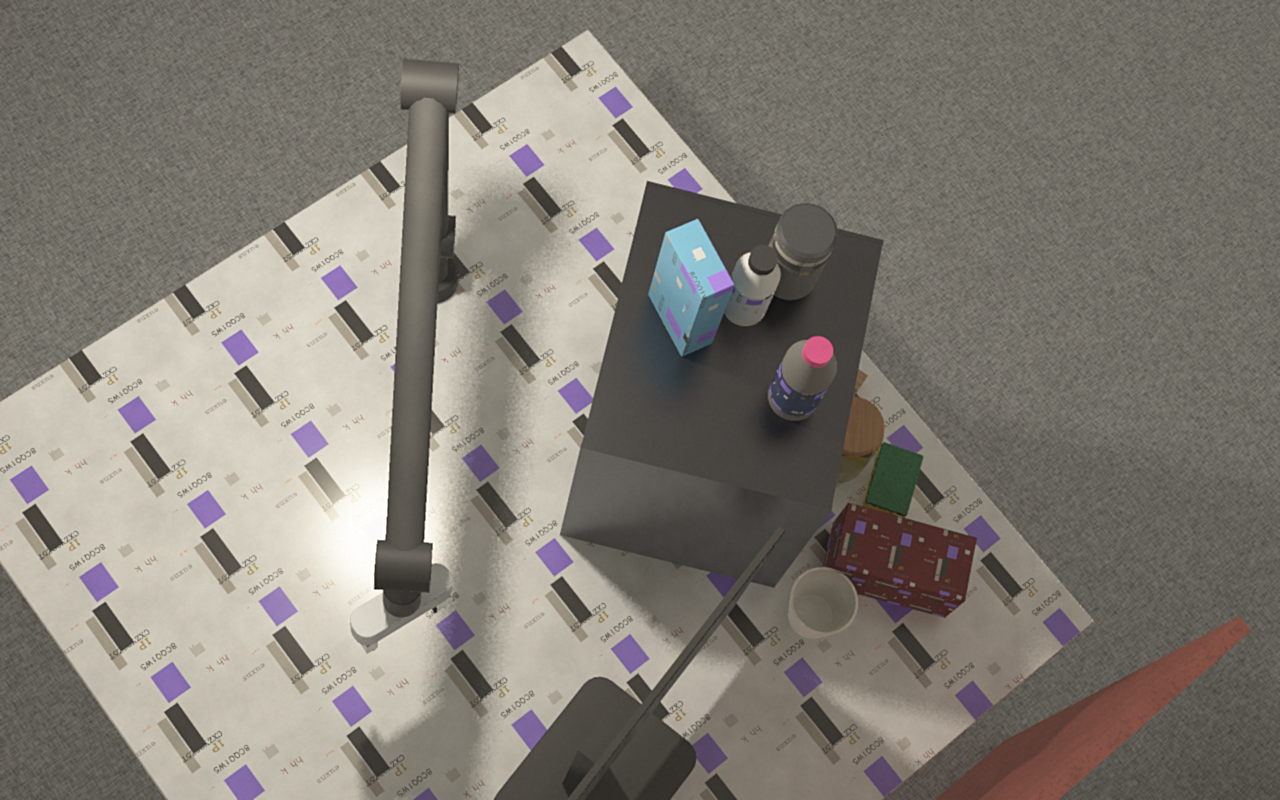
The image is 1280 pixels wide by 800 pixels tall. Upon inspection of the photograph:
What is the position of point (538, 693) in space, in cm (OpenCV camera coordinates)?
(-12.5, 36.3, 219.9)

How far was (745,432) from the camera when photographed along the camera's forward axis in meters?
1.961

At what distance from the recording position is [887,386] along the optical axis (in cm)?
238.7

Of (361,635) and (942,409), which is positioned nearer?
(361,635)

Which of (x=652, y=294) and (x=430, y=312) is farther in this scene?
(x=652, y=294)

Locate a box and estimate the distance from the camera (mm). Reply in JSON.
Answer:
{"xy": [901, 559], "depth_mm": 2206}

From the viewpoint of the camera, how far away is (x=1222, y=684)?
9.610 feet

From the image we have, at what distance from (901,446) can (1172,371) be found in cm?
95.8

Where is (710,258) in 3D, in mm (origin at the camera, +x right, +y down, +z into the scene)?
(73, -146, 1844)

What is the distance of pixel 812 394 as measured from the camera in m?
1.892

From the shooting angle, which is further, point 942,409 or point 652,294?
point 942,409

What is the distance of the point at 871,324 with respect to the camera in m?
3.081

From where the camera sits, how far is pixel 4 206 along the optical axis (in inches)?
117.58

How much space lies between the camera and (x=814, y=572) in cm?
221.0

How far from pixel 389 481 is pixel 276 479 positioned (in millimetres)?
454

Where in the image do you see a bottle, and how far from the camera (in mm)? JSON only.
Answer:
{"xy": [802, 378], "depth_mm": 1870}

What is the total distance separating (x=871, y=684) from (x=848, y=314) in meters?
0.512

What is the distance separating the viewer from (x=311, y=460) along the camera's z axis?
89.32 inches

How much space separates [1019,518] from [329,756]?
4.385 ft
